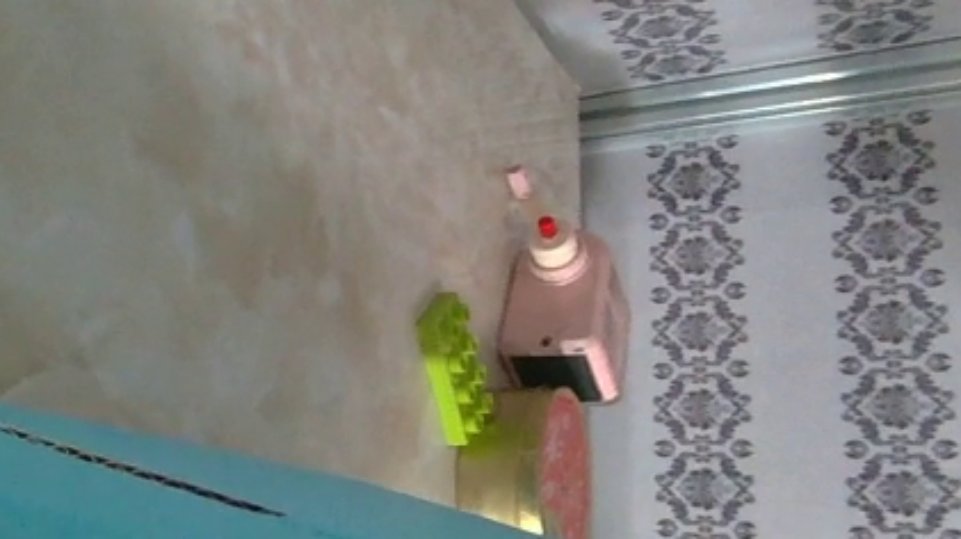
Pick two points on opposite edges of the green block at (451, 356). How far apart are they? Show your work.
True size: about 6.9 cm
Endpoints: (436, 296), (473, 440)
Size in the image = sqrt((473 - 436)^2 + (440 - 296)^2) = 149 px
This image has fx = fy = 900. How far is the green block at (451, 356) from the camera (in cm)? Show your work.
Depth = focal length * true size / size in the image = 900 * 6.9 / 149 = 41.7 cm
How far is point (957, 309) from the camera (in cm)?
61.5
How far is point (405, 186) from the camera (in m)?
0.387
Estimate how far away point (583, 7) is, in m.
0.593
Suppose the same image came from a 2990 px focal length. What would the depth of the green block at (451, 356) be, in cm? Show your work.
Depth = focal length * true size / size in the image = 2990 * 6.9 / 149 = 138.5 cm
